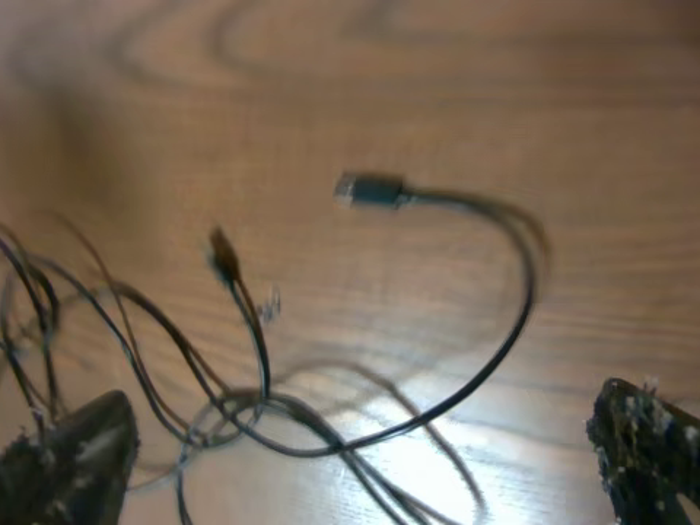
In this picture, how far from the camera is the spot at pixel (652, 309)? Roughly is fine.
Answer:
approximately 226 millimetres
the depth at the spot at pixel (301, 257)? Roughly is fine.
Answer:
approximately 299 millimetres
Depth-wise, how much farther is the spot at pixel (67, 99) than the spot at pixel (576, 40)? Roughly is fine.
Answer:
approximately 140 millimetres
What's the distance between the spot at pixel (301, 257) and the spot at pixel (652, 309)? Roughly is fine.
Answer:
approximately 193 millimetres
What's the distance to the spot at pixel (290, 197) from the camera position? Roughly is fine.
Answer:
approximately 298 millimetres
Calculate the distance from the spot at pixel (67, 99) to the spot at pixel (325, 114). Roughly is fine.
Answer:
approximately 227 millimetres
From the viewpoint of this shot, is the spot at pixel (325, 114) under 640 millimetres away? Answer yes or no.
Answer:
yes
